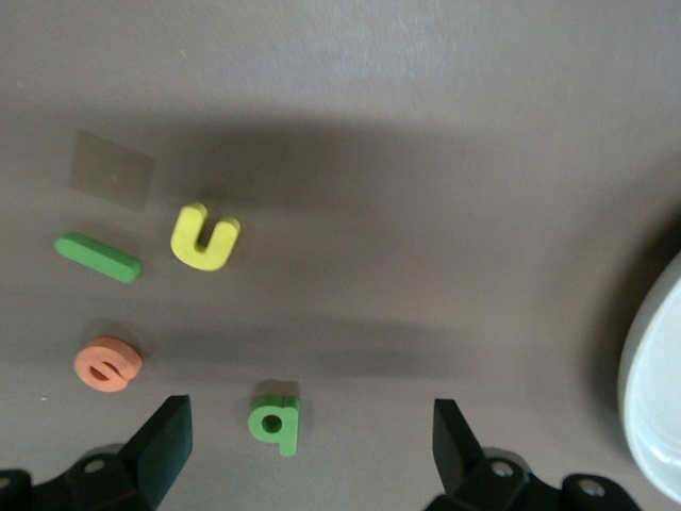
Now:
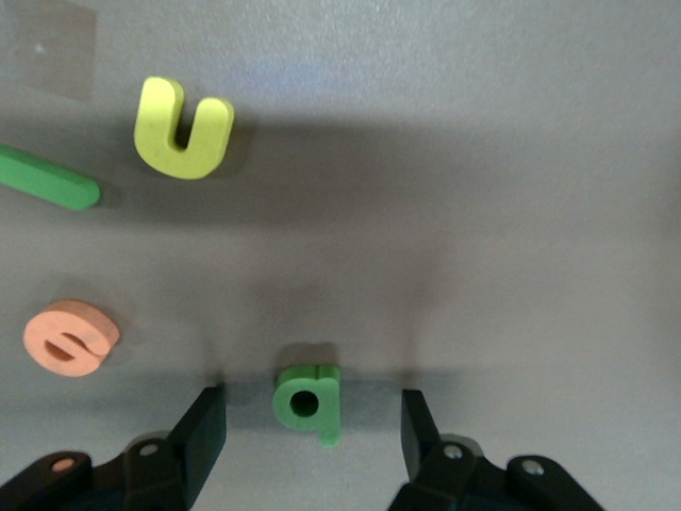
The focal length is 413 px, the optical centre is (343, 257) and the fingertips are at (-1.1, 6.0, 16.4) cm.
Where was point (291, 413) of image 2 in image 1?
[261, 430]
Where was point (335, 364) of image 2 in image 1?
[297, 397]
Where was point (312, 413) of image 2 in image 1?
[276, 431]
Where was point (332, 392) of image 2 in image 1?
[293, 417]
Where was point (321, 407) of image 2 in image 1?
[284, 427]
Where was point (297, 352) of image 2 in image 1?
[270, 386]
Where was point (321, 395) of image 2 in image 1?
[284, 419]
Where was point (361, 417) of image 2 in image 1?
[313, 436]
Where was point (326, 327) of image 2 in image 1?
[293, 370]
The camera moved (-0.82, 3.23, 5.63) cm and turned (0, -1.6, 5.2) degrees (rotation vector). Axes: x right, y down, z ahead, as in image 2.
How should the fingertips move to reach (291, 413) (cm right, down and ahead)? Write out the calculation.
Match in image 1: (261, 430)
Lens distortion: small
Without the rotation = (261, 430) rotated by (0, 1.6, -5.2) degrees = (289, 435)
Disparity in y = 435 - 413 = 22 px
Pixels from centre = 435 - 257 = 178 px
Depth = (focal length * move down - pixels from centre * move ahead) / disparity = (413 * 3.23 - 178 * 5.63) / 22 = (1333.99 - 1002.14) / 22 = 331.85 / 22 = 15.1 cm
Right of the camera = (x - centre x) * depth / focal length = (291 - 343) * 15.1 / 413 = -1.9 cm
Down from the camera = (y - centre y) * depth / focal length = (413 - 257) * 15.1 / 413 = 5.7 cm
From the fingertips = (right, down, depth) - fingertips = (-1.9, 5.7, 15.1) - (-1.1, 6.0, 16.4) = (-0.8, -0.3, -1.3) cm
Would the fingertips close on that exact spot? yes
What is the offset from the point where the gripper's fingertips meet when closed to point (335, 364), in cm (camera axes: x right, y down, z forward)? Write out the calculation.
Match in image 1: (297, 397)
Lens distortion: small
Without the rotation = (297, 397) rotated by (0, 1.6, -5.2) degrees = (321, 400)
Disparity in y = 400 - 364 = 36 px
Pixels from centre = 400 - 257 = 143 px
Depth = (focal length * move down - pixels from centre * move ahead) / disparity = (413 * 3.23 - 143 * 5.63) / 36 = (1333.99 - 805.09) / 36 = 528.9 / 36 = 14.7 cm
Right of the camera = (x - centre x) * depth / focal length = (335 - 343) * 14.7 / 413 = -0.3 cm
Down from the camera = (y - centre y) * depth / focal length = (364 - 257) * 14.7 / 413 = 3.8 cm
From the fingertips = (right, down, depth) - fingertips = (-0.3, 3.8, 14.7) - (-1.1, 6.0, 16.4) = (0.8, -2.2, -1.7) cm
Would the fingertips close on that exact spot? no
